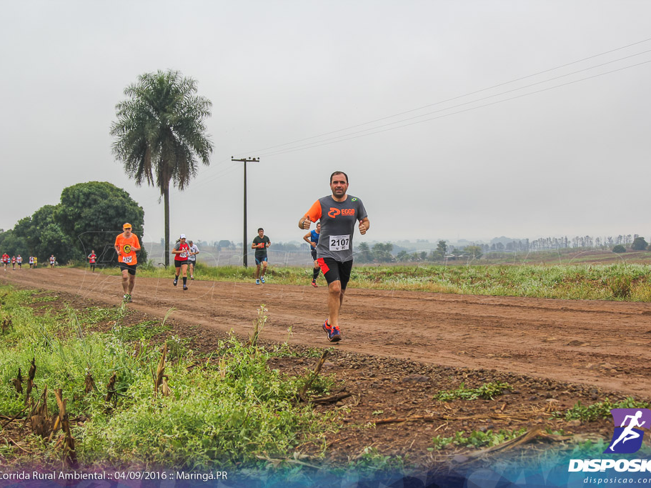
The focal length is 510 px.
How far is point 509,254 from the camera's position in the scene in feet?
90.9

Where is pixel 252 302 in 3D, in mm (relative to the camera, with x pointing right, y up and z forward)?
(-1845, -1490, 12926)

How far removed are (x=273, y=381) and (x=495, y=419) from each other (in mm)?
1952

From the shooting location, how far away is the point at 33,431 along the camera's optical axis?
172 inches

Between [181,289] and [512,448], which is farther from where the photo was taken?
[181,289]

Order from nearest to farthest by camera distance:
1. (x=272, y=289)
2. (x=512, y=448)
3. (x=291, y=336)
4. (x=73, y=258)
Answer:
1. (x=512, y=448)
2. (x=291, y=336)
3. (x=272, y=289)
4. (x=73, y=258)

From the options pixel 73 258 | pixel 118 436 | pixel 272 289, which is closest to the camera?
pixel 118 436

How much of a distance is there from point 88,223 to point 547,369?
56938 millimetres

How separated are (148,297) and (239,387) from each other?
36.4 feet

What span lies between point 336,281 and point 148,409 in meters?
3.45

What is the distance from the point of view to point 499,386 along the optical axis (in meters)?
4.41

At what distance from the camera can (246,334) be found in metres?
7.98

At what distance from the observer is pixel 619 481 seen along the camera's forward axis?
9.03ft

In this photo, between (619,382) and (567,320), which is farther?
(567,320)

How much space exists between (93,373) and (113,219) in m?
54.7

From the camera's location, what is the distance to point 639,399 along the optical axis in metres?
3.77

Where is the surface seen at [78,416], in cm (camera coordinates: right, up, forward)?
(-225, -158, 470)

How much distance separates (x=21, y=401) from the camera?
5.41 metres

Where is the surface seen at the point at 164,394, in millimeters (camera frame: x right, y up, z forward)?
(-1310, -1225, 4177)

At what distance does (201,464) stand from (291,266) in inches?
1015

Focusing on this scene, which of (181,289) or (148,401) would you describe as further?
(181,289)

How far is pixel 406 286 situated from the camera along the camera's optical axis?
56.5ft

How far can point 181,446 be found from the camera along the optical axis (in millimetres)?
3589
